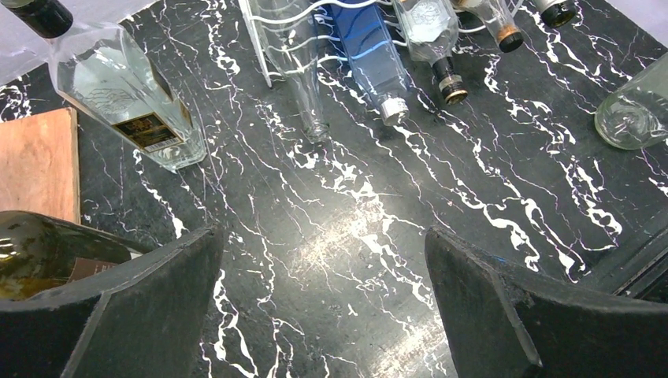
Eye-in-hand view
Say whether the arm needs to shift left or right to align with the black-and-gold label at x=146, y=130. My answer: left.
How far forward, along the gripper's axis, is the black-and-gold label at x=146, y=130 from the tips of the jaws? It's 19.9 centimeters.
